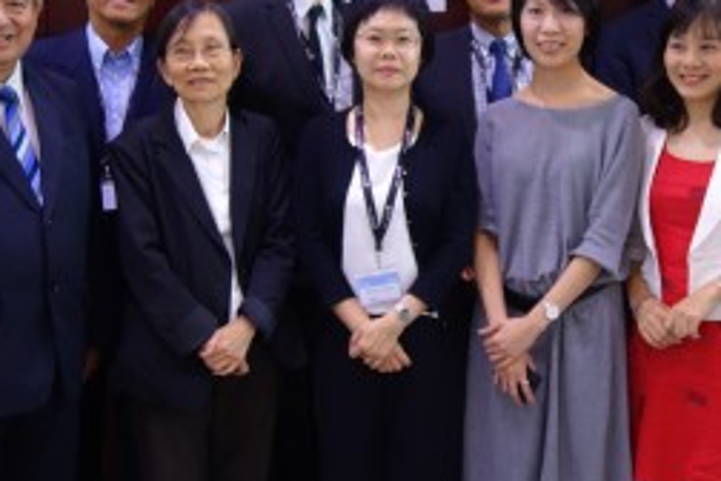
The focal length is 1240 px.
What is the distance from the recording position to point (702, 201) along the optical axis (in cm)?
276

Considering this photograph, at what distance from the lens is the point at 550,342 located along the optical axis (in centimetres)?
286

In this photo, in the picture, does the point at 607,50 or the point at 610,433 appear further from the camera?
the point at 607,50

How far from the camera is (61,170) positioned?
9.15 feet

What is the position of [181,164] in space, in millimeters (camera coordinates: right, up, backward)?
(-398, 170, -2821)

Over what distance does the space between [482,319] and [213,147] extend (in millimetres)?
747

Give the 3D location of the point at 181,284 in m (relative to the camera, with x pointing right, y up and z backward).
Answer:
(-0.40, -0.10, -2.81)

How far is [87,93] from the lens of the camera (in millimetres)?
3240

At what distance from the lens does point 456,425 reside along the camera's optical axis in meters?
2.96

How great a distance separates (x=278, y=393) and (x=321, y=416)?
12 cm

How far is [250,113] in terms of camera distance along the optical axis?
2980 millimetres

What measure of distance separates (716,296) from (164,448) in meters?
1.30

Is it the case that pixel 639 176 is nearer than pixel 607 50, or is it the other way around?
pixel 639 176

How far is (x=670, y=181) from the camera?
281 centimetres

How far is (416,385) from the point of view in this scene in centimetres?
291

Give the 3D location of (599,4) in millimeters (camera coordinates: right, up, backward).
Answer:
(551, 544, -2827)

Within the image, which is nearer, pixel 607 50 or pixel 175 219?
pixel 175 219

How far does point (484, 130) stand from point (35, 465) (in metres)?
1.30

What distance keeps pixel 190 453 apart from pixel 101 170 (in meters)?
0.71

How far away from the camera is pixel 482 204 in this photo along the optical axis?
2930 millimetres

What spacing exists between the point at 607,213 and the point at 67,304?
122 centimetres
